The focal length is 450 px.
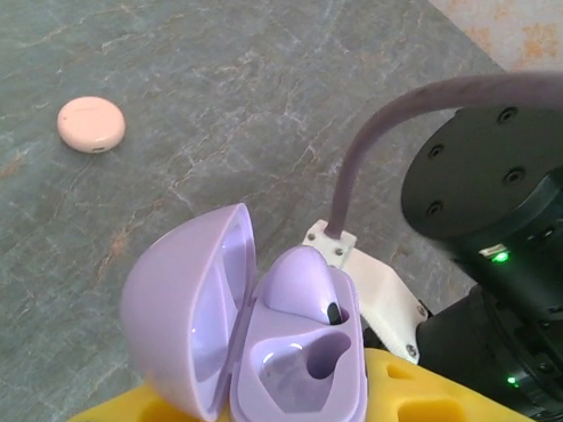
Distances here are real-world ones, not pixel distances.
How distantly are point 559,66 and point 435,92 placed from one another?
0.629 m

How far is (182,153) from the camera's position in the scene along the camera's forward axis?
38.5 centimetres

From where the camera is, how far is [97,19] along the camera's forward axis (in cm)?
44.1

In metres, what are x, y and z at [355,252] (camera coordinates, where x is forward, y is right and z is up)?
(0.234, 0.039, -0.022)

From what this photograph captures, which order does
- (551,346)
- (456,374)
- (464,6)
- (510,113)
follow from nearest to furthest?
1. (510,113)
2. (551,346)
3. (456,374)
4. (464,6)

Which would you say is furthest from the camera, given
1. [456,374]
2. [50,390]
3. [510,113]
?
[50,390]

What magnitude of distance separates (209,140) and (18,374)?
0.226 meters

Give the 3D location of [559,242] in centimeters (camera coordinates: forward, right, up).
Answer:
(13.0, 8.3, -0.9)

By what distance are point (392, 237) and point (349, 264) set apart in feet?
0.612

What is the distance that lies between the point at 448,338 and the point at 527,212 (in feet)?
0.309

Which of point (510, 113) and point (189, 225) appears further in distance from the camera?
point (510, 113)

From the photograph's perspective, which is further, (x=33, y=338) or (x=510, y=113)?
(x=33, y=338)

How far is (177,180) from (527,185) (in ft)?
0.954

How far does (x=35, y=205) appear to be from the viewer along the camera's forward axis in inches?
12.79

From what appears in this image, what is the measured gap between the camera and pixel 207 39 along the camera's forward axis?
0.471 m

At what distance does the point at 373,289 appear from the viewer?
21.4cm

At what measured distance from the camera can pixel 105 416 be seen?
68 millimetres

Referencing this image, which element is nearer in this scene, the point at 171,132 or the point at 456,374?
the point at 456,374

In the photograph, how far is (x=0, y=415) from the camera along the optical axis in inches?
10.04

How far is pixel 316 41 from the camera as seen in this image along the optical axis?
1.714ft

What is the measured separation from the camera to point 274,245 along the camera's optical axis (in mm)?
362

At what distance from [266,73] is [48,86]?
204 millimetres

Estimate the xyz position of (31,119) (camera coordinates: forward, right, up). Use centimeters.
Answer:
(36.2, -20.0, 7.3)
